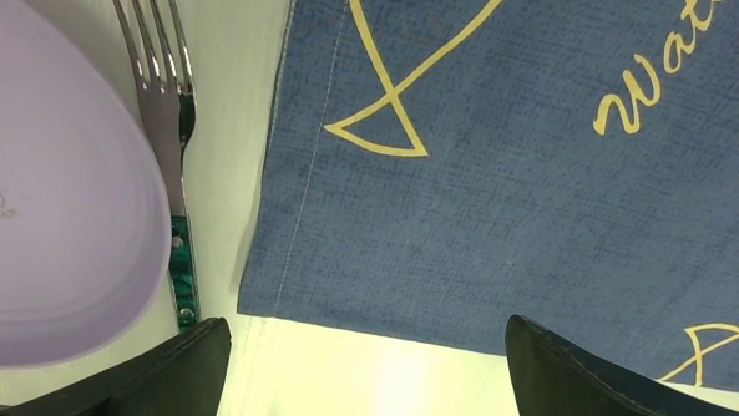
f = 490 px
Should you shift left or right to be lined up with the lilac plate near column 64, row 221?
left
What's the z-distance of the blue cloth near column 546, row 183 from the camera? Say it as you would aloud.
twenty-four centimetres
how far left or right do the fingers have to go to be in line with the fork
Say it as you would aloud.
nine centimetres left
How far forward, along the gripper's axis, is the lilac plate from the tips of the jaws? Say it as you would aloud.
nine centimetres
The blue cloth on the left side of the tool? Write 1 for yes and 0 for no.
0
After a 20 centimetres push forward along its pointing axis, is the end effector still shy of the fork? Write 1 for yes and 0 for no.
0
